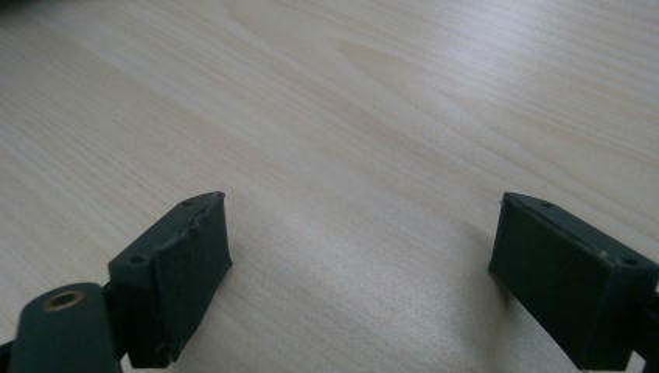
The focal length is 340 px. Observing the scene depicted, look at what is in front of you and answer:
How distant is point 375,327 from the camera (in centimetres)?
9.7

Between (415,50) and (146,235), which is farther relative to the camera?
(415,50)

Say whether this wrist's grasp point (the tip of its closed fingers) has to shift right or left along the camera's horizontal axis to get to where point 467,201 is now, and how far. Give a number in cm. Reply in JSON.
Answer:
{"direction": "right", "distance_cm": 3.8}

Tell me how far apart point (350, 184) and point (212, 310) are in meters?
0.06

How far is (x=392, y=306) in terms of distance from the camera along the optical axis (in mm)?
99

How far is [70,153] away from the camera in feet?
0.41

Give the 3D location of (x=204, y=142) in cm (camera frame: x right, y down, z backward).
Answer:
(-4.7, -1.7, -12.7)

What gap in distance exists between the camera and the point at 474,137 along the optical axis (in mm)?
128

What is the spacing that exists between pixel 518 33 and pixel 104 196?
0.608 ft

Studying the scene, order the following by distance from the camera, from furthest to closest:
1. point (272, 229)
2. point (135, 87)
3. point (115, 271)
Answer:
point (135, 87) → point (272, 229) → point (115, 271)

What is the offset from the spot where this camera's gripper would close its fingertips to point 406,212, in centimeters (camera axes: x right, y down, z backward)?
(1.7, 0.2, -0.1)

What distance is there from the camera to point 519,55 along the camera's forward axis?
0.15 meters

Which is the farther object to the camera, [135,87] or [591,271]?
[135,87]

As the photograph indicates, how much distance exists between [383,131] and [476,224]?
47 mm

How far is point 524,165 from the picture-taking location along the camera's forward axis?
12.2 centimetres

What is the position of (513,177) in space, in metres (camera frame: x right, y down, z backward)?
(0.066, -0.003, -0.120)

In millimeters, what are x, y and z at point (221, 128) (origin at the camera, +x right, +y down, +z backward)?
(-41, -22, -130)

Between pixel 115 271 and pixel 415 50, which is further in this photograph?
pixel 415 50

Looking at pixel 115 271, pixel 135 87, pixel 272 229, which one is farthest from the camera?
pixel 135 87

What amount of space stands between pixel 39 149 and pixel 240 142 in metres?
0.07

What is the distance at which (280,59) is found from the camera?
0.15 metres

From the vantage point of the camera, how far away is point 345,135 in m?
0.13

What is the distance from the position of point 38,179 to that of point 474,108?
0.17 m

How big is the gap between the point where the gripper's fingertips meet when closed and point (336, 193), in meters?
0.009

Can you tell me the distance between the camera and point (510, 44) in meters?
0.15

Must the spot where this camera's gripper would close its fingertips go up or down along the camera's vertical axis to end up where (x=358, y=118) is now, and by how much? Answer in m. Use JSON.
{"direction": "up", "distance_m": 0.033}

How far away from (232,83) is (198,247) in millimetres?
89
